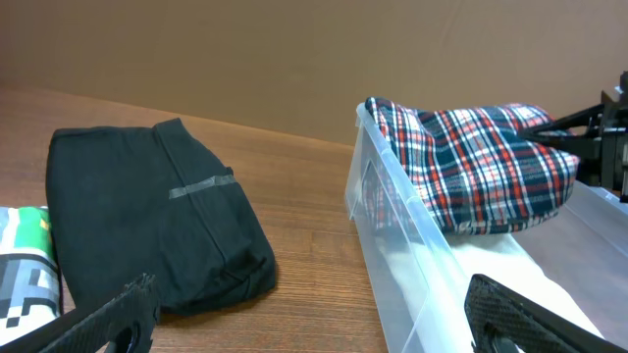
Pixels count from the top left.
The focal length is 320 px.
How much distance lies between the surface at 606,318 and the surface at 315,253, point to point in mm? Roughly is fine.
My estimate is 301 millimetres.

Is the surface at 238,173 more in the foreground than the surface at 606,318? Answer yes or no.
No

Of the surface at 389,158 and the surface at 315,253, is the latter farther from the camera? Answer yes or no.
Yes

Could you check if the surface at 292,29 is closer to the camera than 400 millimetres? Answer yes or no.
No

